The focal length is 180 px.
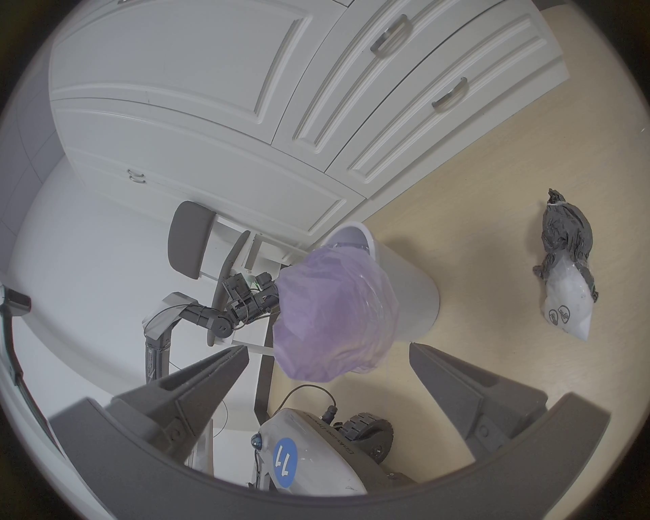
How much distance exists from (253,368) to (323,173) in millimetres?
1264

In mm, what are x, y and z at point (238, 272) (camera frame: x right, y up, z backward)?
(-251, -33, -478)

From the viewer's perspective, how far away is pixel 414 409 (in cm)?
28.7

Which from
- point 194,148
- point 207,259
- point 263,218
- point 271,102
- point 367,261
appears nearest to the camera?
point 367,261

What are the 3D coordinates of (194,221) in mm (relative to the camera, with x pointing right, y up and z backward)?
(-598, 181, -678)

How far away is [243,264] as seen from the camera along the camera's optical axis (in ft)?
1.753

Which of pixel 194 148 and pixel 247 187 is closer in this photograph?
pixel 194 148

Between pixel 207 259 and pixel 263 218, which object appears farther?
pixel 207 259

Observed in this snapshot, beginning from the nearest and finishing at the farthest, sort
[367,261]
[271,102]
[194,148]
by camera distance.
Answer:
[367,261]
[271,102]
[194,148]

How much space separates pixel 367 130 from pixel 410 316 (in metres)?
0.442

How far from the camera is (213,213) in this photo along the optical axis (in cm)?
69.8

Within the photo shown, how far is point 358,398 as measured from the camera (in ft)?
1.415

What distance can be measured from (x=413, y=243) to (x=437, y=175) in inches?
8.75

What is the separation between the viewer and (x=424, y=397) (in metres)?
0.283

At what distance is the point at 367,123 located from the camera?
364 millimetres

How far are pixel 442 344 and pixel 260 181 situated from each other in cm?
71.3

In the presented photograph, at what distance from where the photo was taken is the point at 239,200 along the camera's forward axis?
669 millimetres

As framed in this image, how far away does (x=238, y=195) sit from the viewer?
64.6 cm

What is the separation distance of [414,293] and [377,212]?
1.498 ft

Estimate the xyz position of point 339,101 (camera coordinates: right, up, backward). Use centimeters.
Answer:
(3.4, 37.0, -32.2)

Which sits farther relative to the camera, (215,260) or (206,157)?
(215,260)

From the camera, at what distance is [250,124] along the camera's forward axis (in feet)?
1.254

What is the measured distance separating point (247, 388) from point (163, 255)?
1062 mm
